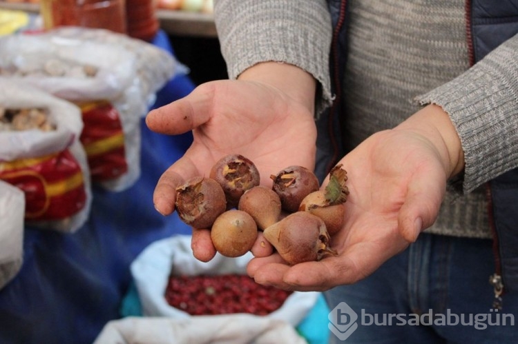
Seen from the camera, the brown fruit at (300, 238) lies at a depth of 710 mm.
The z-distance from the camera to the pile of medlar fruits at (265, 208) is 762 mm.
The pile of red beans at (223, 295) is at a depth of 1329 mm.
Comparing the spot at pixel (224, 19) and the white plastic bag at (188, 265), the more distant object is the white plastic bag at (188, 265).
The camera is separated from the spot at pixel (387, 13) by 827 mm.
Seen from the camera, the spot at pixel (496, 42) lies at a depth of 774 mm.
